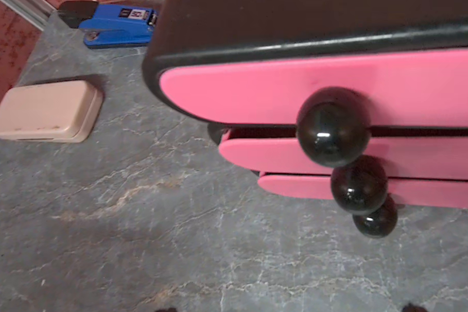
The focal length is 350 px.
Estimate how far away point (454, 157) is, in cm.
17.1
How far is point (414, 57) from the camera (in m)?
0.115
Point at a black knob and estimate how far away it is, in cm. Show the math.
Pixel: (332, 124)
Endpoints: (318, 91), (344, 164)
Span in pixels = √((344 − 318)² + (164 − 91)²) = 77 px
Actual span ≈ 2.9 cm
Depth = focal length × actual span / span in pixels = 350 × 2.9 / 77 = 13.2 cm
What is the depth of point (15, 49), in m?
0.611
